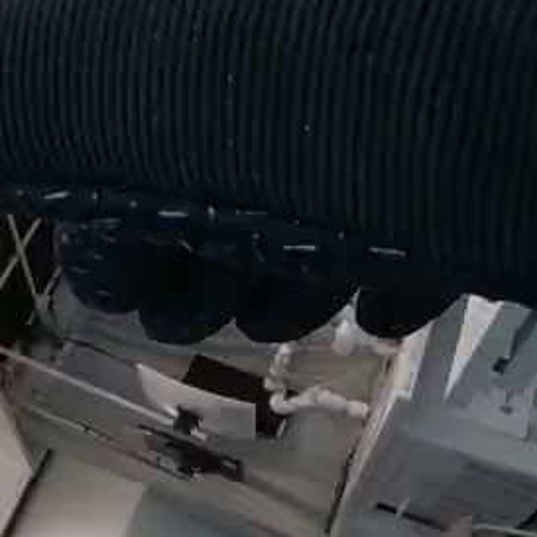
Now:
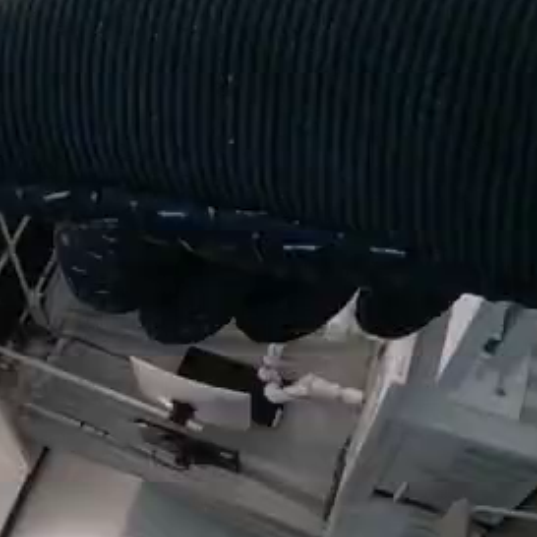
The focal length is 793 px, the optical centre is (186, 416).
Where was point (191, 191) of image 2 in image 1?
on the gripper
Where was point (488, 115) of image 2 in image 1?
on the gripper
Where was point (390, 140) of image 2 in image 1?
on the gripper
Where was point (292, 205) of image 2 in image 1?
on the gripper
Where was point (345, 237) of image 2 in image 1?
on the gripper
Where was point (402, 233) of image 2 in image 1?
on the gripper
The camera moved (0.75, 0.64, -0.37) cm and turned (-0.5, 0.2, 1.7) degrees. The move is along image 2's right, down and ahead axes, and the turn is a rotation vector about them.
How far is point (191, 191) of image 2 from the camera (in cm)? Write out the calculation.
Match in image 1: it moves with the camera, so can't triangulate
Depth by eye ~ 8.2 cm
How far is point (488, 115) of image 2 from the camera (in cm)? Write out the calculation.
Match in image 1: it moves with the camera, so can't triangulate
Depth by eye ~ 6.8 cm
